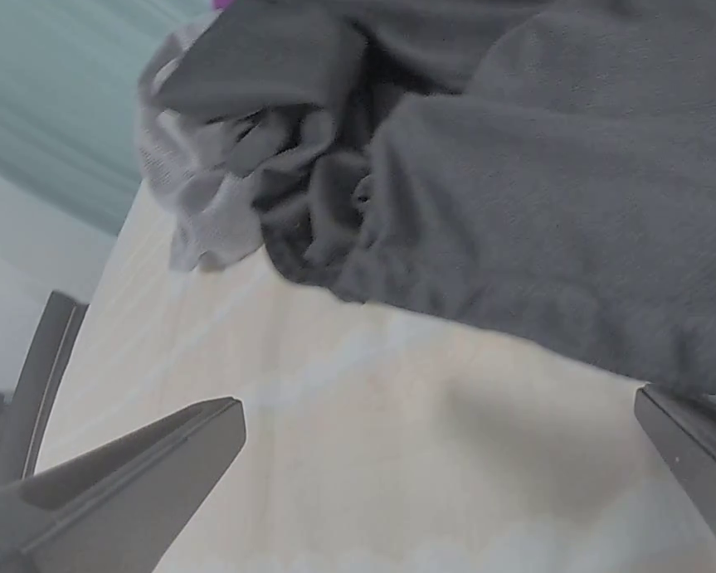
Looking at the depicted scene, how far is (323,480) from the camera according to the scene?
6.08 inches

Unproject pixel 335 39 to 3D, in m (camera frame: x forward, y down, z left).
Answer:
(0.154, -0.097, 0.012)

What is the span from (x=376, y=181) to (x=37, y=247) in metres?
2.857

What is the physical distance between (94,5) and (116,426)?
5.448 feet

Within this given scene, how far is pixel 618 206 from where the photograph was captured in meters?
0.089

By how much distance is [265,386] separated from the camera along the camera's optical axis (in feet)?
0.686

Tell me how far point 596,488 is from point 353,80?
0.163 meters

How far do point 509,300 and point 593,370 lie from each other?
2.9 centimetres

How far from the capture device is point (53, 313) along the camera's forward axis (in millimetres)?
2289

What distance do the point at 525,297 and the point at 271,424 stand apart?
132 mm

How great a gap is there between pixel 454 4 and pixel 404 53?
30mm

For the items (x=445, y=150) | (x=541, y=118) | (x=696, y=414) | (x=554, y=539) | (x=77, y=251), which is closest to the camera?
(x=696, y=414)

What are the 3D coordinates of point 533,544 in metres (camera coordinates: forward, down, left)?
(0.090, 0.061, -0.038)

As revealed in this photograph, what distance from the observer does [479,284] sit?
119 millimetres

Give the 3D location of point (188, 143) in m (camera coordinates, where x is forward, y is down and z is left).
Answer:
(0.262, -0.087, 0.112)

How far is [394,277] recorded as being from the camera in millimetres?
150

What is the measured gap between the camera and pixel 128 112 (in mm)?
1763

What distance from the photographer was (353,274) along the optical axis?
171mm

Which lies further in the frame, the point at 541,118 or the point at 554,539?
the point at 541,118

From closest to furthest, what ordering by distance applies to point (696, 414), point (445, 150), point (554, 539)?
point (696, 414) < point (554, 539) < point (445, 150)

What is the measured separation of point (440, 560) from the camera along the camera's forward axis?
4.21 inches

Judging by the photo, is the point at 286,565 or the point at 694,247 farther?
the point at 286,565

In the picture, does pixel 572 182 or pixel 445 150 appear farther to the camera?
pixel 445 150
